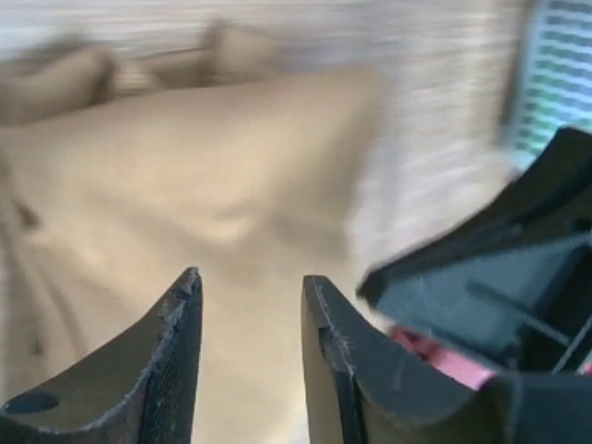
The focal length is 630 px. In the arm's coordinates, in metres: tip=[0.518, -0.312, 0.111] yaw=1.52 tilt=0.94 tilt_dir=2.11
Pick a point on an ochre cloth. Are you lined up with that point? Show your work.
Ochre cloth: at (145, 167)
Where the gripper would land if lowered vertically: (93, 206)
Error right in the image ≈ 0.020 m
Error up in the image ≈ 0.008 m
Image right, in the arm's axes = (cos(yaw), sin(yaw)) = (cos(1.52), sin(1.52)) = (0.051, 0.999)
Image up, in the arm's axes = (-sin(yaw), cos(yaw)) = (-0.999, 0.051)
Move = error right × image right + error up × image up = 0.020 × (0.051, 0.999) + 0.008 × (-0.999, 0.051) = (-0.007, 0.020) m
Target = tip + move = (0.518, -0.312) + (-0.007, 0.020) = (0.511, -0.292) m
Distance to move = √((-0.007)² + 0.020²) = 0.021 m
Lined up (within 0.02 m)? 0.021 ≥ 0.02, so no
